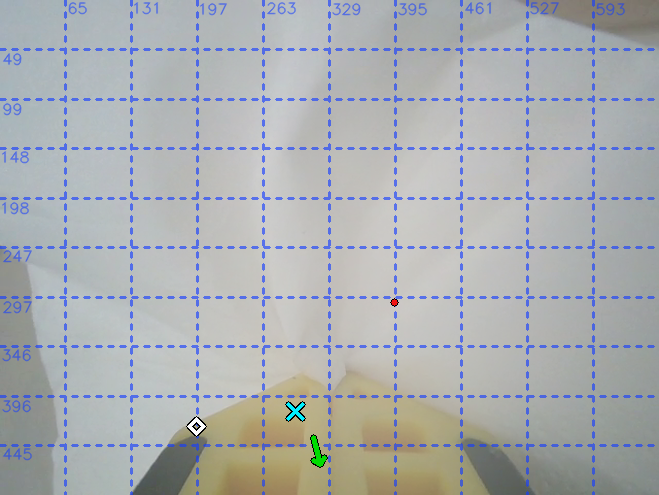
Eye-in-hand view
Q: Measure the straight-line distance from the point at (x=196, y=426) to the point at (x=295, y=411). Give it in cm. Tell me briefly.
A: Just about 1.7 centimeters.
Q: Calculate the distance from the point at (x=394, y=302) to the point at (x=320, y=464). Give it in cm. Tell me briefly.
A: approx 5.5 centimeters
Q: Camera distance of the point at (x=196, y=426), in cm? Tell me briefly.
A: Estimated at 6.7 centimeters.
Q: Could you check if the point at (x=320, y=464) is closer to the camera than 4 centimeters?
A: No
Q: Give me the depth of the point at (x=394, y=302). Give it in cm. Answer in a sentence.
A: It's 10.6 centimeters away.
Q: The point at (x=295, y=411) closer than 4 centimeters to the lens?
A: No
